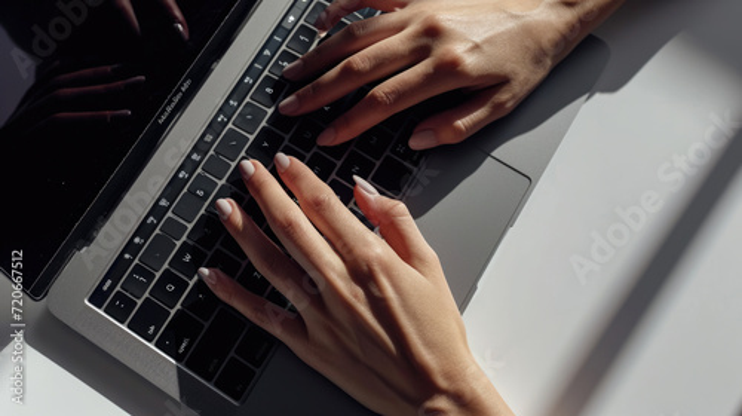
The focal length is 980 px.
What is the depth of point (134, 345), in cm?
52.1
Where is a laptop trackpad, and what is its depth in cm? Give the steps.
Pixel: (465, 210)
Edges: (460, 309), (469, 146)
Size in pixels = sqrt((469 - 460)^2 + (309 - 146)^2) = 163 px
Real size: about 9.2 cm
Distance from the camera = focal length * real size / size in pixels = 980 * 9.2 / 163 = 55.3 cm
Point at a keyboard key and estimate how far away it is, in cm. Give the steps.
Pixel: (215, 345)
Edges: (196, 373), (235, 315)
Size in pixels = sqrt((235 - 196)^2 + (373 - 315)^2) = 70 px
Real size: about 3.7 cm
Distance from the camera = focal length * real size / size in pixels = 980 * 3.7 / 70 = 51.8 cm
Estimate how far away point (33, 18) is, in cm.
47.2
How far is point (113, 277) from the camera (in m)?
0.527
